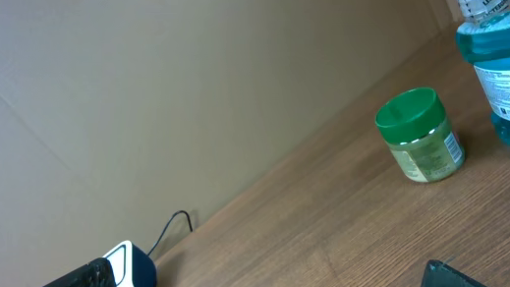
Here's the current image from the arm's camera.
### Which way, right or left, is the wrong direction to pan the camera to centre the bottle at (508, 36)?
left

### Is a rightward move in the image the correct choice for getting from the bottle at (508, 36) to the green-lidded jar?
no

### When adding a border on one side to centre the green-lidded jar, which side gets the border, left or right?
right

